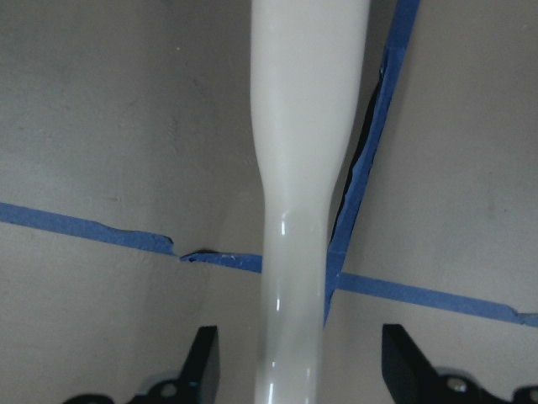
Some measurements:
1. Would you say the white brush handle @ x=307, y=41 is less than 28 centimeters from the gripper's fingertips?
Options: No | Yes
Yes
